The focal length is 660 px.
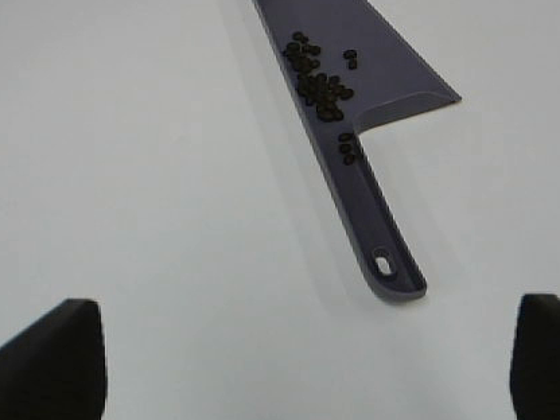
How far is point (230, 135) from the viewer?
0.468 metres

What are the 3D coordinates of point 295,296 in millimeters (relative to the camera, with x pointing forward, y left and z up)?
(394, -9, -51)

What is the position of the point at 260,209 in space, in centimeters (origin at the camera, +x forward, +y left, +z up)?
(43.1, 1.3, 0.1)

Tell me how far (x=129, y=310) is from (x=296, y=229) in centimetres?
11.1

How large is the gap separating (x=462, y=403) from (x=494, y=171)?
0.154 meters

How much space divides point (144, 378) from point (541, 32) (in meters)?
0.371

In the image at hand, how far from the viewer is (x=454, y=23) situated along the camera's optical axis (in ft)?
1.658

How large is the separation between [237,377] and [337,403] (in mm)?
56

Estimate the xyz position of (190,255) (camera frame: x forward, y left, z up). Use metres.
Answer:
(0.418, 0.055, -0.028)

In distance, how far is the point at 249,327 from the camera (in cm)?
38.6

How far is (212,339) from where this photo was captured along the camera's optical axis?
0.385 m

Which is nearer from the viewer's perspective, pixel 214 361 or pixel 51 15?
pixel 214 361

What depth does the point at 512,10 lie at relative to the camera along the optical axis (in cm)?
50.7

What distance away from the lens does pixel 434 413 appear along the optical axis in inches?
13.55

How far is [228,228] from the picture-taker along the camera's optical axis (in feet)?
1.396

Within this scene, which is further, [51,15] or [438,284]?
[51,15]

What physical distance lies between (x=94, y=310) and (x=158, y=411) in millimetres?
267

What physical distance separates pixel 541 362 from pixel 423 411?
0.828 feet

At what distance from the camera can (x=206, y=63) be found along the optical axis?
0.510m

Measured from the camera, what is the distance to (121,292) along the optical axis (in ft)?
1.342
